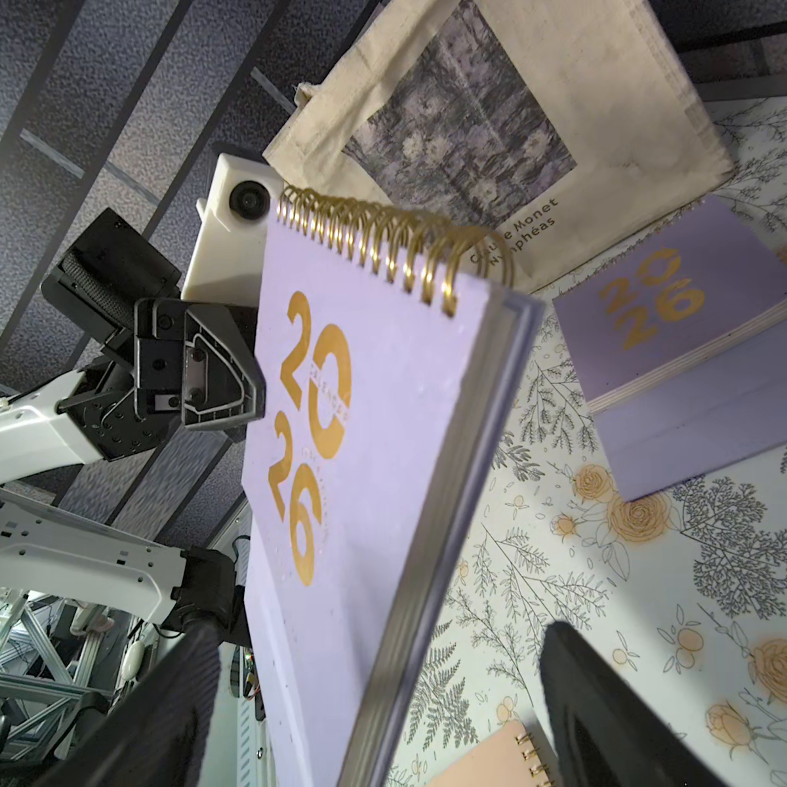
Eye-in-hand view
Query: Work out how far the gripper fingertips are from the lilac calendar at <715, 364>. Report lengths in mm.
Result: About 334 millimeters.
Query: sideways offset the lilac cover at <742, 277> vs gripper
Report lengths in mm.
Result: Should be 257 millimeters right.
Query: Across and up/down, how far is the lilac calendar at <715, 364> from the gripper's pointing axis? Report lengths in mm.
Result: It's 241 millimeters right and 33 millimeters down.
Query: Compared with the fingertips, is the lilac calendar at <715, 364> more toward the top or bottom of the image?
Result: The lilac calendar at <715, 364> is closer to the top edge than the fingertips.
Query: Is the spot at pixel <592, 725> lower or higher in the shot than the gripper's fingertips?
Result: In the shot, the spot at pixel <592, 725> appears lower than the gripper's fingertips.
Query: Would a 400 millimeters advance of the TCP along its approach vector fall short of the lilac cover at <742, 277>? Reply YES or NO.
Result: NO
